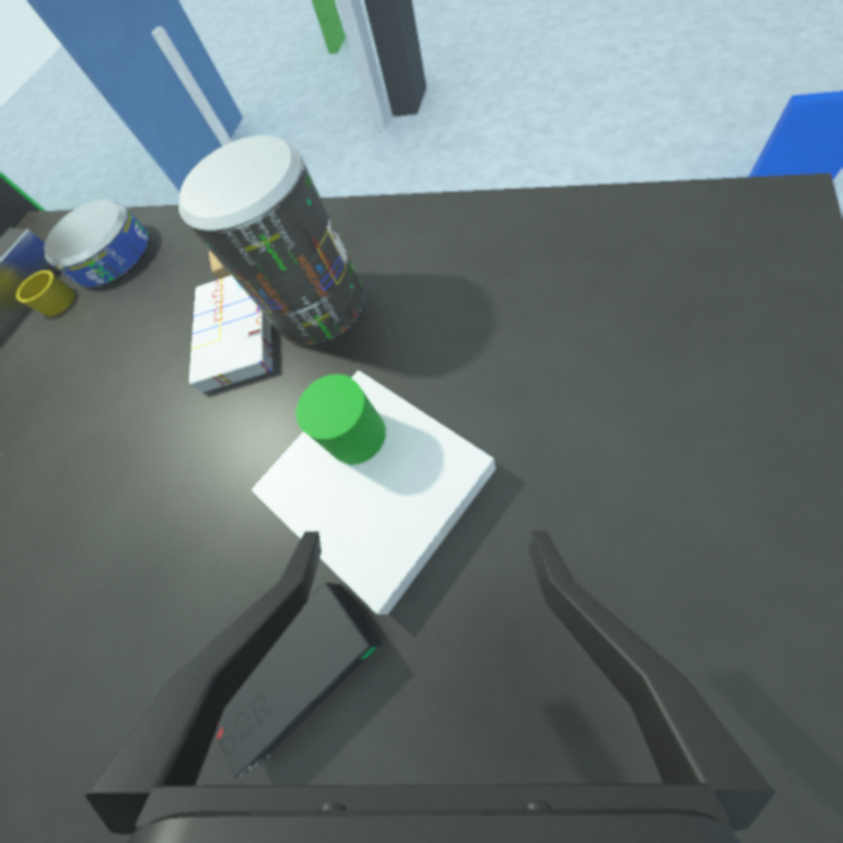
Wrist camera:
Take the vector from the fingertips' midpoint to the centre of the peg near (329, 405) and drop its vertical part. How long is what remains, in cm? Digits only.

9.1

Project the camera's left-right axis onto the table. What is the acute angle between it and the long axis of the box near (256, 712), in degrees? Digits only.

41

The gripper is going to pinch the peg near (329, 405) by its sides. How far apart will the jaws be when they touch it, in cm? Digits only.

3.7

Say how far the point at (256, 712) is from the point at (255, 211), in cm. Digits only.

24.2

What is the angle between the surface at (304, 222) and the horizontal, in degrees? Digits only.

90

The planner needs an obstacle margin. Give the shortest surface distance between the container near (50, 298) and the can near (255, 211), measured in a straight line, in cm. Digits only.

23.3

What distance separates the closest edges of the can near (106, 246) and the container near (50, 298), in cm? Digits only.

0.7

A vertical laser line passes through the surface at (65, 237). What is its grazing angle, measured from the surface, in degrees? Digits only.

90

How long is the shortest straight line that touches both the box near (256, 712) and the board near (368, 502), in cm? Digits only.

0.6

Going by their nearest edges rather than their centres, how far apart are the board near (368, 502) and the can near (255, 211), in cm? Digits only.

4.9

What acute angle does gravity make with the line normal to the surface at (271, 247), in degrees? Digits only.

90

